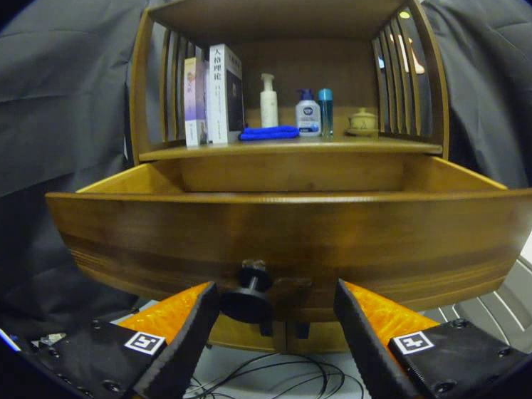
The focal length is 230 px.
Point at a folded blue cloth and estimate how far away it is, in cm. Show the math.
Location: (269, 132)
Edges: (238, 135), (299, 131)
Size in pixels = √((299 − 238)² + (135 − 131)²) = 61 px
Real size ≈ 13.9 cm
Distance from the camera = focal length × real size / size in pixels = 230 × 13.9 / 61 = 52.4 cm
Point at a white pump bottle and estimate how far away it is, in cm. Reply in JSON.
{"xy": [269, 100], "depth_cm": 55.7}
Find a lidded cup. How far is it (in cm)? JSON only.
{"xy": [362, 120], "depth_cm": 54.0}
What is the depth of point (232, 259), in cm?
15.3
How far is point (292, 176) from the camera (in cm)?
44.3
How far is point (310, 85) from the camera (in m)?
0.613
